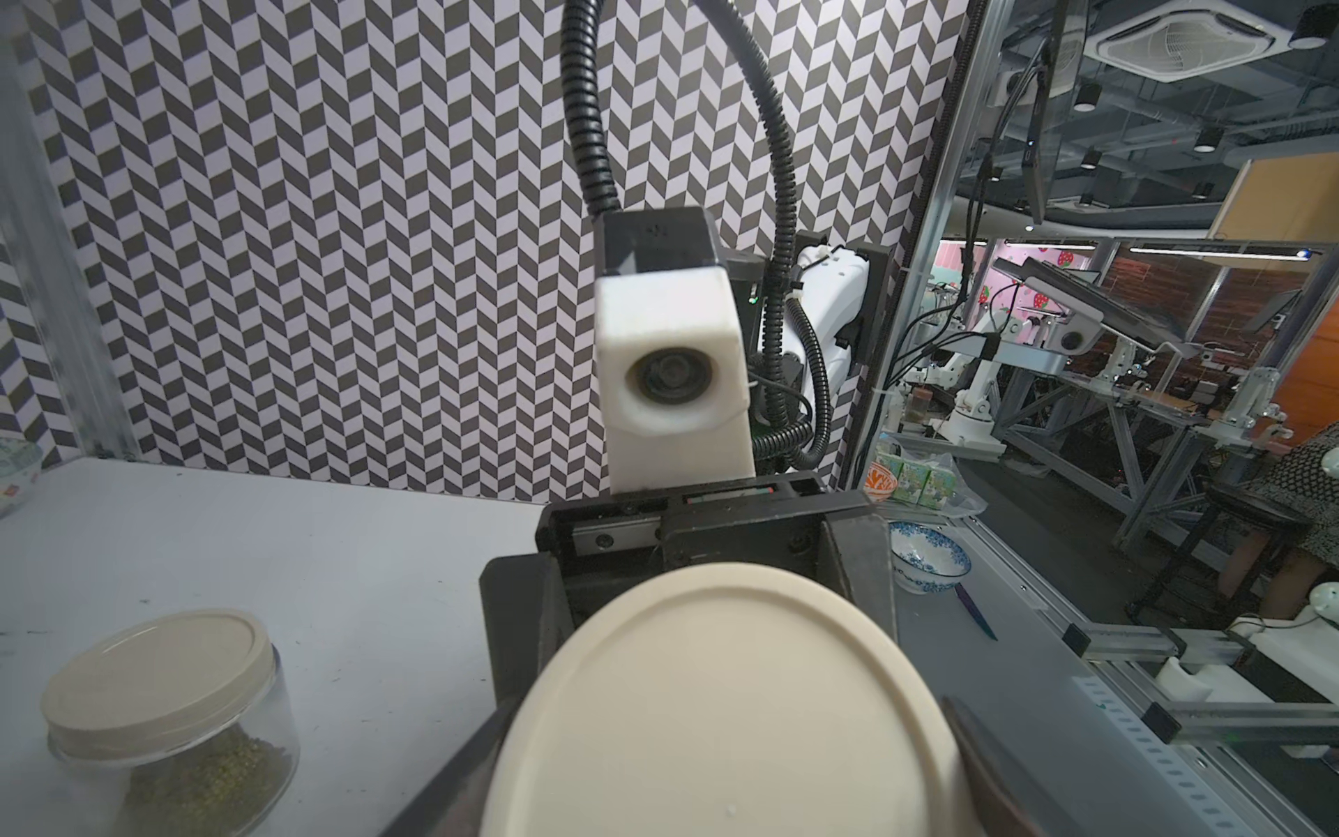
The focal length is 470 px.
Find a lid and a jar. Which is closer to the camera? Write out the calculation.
Lid: at (732, 710), depth ~ 7.6 cm
Jar: at (169, 716), depth ~ 22.5 cm
Depths: 7.6 < 22.5
Closer to the camera: lid
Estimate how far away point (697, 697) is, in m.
0.077
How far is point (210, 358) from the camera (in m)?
0.586
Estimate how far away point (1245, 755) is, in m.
0.479
